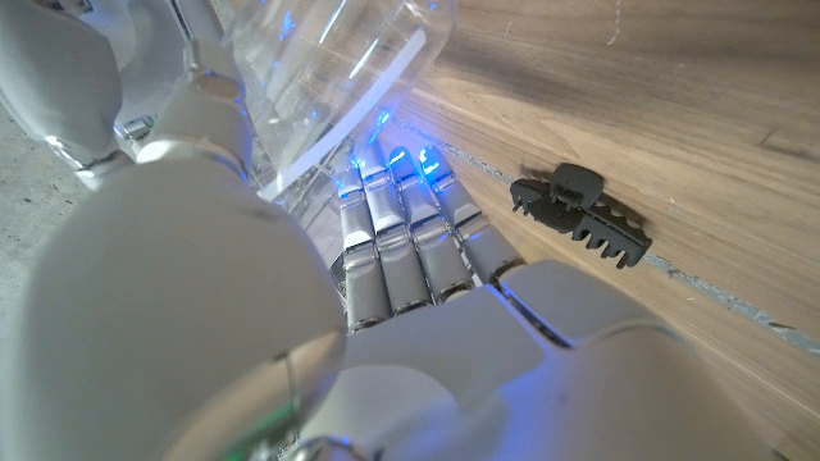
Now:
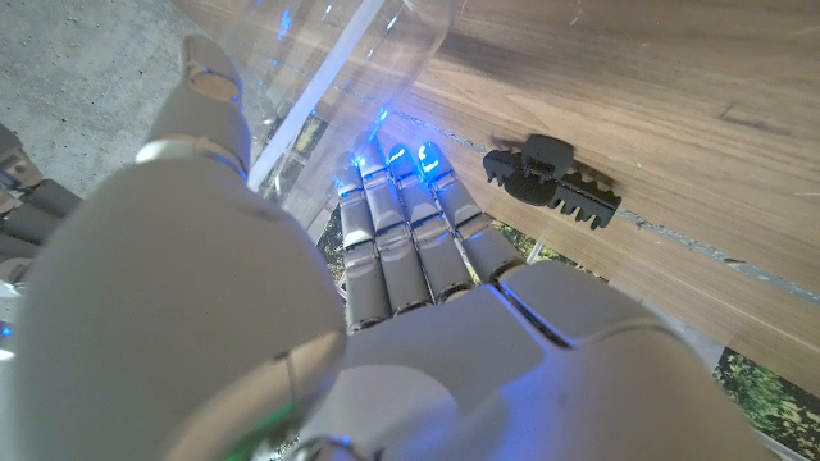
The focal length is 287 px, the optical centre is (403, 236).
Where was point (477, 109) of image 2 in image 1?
[510, 135]
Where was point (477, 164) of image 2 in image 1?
[504, 197]
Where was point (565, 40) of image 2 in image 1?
[602, 61]
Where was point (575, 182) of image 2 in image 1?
[604, 214]
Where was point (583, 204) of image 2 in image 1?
[611, 238]
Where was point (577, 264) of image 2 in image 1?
hidden
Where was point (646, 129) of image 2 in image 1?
[680, 159]
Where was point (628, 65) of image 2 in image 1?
[663, 87]
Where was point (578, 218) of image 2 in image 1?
[604, 254]
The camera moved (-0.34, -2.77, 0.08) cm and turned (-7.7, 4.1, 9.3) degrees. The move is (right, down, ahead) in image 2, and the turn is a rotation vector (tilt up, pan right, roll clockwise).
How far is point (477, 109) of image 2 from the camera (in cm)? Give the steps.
Match in image 1: (510, 135)
Lens distortion: small, but non-square pixels can throw off triangulation
Depth ≈ 23.5 cm
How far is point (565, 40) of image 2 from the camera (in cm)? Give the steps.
Match in image 1: (602, 61)
Lens distortion: small, but non-square pixels can throw off triangulation
Depth ≈ 13.3 cm
